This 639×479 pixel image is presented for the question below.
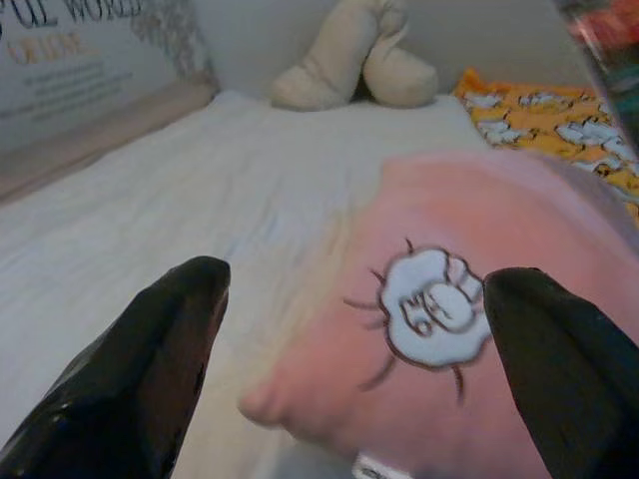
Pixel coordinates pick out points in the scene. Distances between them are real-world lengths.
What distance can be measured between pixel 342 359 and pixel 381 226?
0.114 meters

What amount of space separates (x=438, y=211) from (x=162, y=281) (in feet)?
0.806

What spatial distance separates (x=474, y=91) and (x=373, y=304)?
115.2cm

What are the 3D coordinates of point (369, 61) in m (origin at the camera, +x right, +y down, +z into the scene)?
(0.129, -0.496, 1.119)

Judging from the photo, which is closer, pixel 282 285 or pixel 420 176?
pixel 420 176

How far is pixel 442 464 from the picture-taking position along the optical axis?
0.671 feet

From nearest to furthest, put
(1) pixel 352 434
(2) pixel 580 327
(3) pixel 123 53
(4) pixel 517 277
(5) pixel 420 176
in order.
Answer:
(2) pixel 580 327
(4) pixel 517 277
(1) pixel 352 434
(5) pixel 420 176
(3) pixel 123 53

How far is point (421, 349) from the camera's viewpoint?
0.224 metres

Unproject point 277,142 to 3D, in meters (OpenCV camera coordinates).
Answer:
(-0.100, -0.216, 0.888)

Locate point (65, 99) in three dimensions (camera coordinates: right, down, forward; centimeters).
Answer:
(-52.6, -29.1, 82.9)

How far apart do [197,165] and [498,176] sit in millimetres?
612

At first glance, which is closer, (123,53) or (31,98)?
(31,98)

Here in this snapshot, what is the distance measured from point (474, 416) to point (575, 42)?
0.864 feet

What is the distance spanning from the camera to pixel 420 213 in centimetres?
30.3

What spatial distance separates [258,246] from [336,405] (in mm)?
332

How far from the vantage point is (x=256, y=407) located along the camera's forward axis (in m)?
0.231

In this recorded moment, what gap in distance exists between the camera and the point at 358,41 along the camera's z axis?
1.090 meters

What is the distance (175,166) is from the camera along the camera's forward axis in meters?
0.796

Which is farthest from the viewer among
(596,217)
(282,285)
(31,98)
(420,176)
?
(31,98)

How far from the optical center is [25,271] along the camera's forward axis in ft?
1.602

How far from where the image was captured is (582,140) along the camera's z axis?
806 mm

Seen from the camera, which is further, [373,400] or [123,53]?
[123,53]

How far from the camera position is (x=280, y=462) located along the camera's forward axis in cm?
29.1
